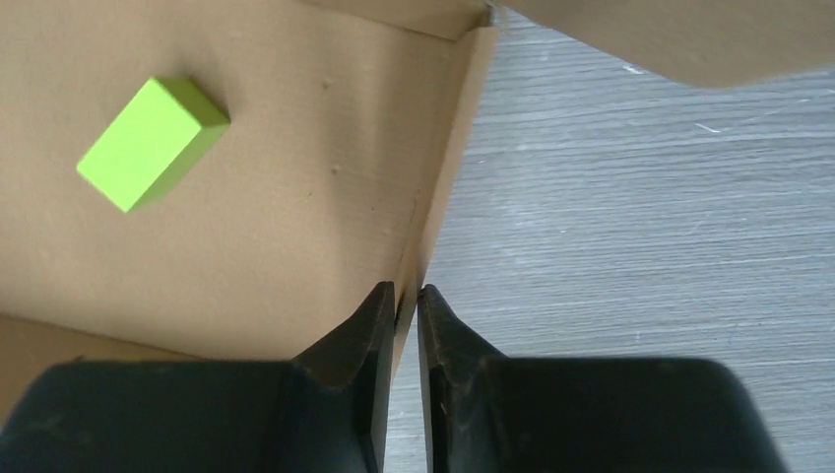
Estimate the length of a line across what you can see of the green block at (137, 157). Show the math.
Physical span ~ 5.5 cm
Endpoints: (104, 195), (200, 90)
Apparent span = sqrt((200 - 104)**2 + (195 - 90)**2) = 142 px
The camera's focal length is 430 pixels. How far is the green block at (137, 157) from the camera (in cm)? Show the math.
Depth = focal length * physical span / apparent span = 430 * 5.5 / 142 = 16.7 cm
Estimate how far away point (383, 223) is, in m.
0.20
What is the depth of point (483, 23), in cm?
16.9
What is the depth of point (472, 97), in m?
0.18
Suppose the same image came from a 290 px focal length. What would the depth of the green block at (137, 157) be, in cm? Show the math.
Depth = focal length * physical span / apparent span = 290 * 5.5 / 142 = 11.2 cm
